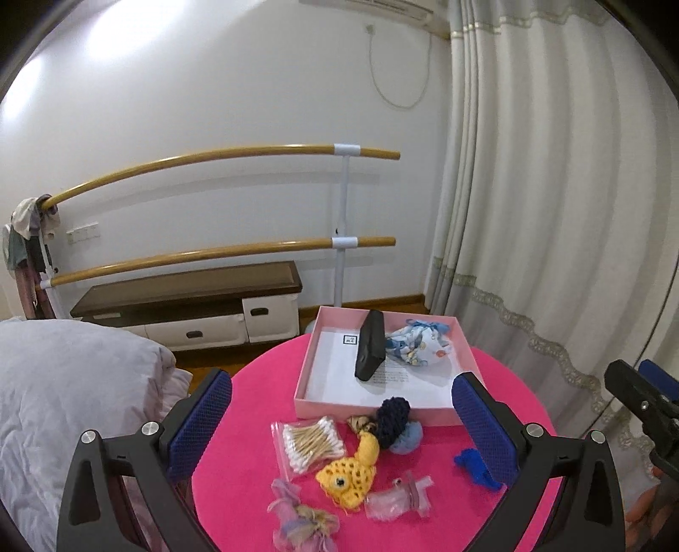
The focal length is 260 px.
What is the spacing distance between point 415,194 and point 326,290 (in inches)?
33.18

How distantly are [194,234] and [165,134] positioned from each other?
1.964ft

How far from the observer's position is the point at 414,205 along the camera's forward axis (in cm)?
160.8

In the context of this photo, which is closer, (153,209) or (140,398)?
(140,398)

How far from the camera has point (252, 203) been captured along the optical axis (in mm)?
1328

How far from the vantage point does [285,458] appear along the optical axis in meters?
0.27

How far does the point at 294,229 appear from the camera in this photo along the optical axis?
4.821ft

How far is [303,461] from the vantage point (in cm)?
25.6

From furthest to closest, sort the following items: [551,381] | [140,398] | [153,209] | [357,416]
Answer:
[153,209] → [551,381] → [140,398] → [357,416]

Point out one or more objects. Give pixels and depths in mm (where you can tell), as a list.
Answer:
- pink box (374,410): 309 mm
- pink round table (263,501): 222 mm
- low dark-topped cabinet (191,293): 1190 mm
- grey duvet (72,382)

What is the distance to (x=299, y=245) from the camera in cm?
120.3

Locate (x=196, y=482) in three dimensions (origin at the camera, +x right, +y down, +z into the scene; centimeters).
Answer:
(-17.6, 22.5, 22.8)

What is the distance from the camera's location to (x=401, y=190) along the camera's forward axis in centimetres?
153.3

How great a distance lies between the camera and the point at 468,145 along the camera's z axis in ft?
3.78

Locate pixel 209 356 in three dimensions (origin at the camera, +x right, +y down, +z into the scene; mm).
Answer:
(-776, 360, 1408)

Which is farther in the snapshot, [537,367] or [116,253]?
[116,253]

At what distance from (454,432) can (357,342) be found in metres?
0.22

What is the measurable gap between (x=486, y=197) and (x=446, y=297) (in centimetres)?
70.0
